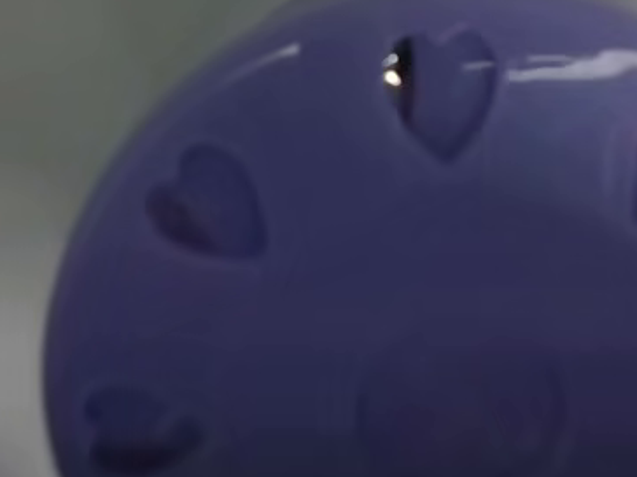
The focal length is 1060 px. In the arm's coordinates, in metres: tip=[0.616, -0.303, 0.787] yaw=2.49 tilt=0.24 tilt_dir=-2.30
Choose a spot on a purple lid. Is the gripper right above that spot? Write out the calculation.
Purple lid: at (457, 278)
Where the gripper would land: (394, 368)
Error right in the picture ~ 0.004 m
Error up in the picture ~ 0.019 m
Picture right, in the arm's axes = (cos(yaw), sin(yaw)) = (cos(2.49), sin(2.49)) = (-0.795, 0.606)
Picture up, in the arm's axes = (-sin(yaw), cos(yaw)) = (-0.606, -0.795)
Move = error right * picture right + error up * picture up = 0.004 * (-0.795, 0.606) + 0.019 * (-0.606, -0.795) = (-0.015, -0.013) m
Goal = tip + move = (0.616, -0.303) + (-0.015, -0.013) = (0.601, -0.316) m
Length of the move = sqrt((-0.015)**2 + (-0.013)**2) = 0.01985 m
Lined up (within 0.02 m)? 0.01985 < 0.02, so yes
